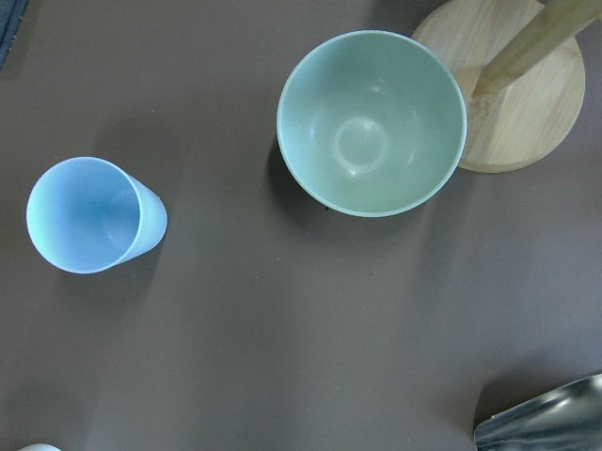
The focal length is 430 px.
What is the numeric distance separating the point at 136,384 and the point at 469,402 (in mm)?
274

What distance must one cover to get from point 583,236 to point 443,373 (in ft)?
0.532

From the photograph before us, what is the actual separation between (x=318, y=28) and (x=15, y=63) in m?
0.263

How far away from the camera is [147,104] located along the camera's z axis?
1.216ft

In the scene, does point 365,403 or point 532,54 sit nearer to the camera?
point 532,54

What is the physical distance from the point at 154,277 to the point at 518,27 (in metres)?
0.365

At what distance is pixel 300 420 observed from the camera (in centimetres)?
35.7

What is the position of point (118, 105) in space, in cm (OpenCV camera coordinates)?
(-15.7, -10.1, 37.1)

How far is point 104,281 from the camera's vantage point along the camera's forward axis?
36.5 cm

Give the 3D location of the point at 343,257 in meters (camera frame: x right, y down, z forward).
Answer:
(0.035, 0.028, 0.362)

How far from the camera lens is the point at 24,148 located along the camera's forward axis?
0.372m

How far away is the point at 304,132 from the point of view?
344 millimetres

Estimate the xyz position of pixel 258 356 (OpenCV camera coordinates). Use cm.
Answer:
(-3.6, 11.0, 36.0)

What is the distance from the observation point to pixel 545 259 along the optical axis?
0.358m

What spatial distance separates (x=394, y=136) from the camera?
35.6 centimetres

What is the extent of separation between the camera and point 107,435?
359mm

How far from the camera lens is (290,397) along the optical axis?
14.08 inches

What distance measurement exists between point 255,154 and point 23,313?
0.776 feet

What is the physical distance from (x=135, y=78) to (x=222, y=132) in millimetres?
89

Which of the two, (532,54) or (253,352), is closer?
(532,54)
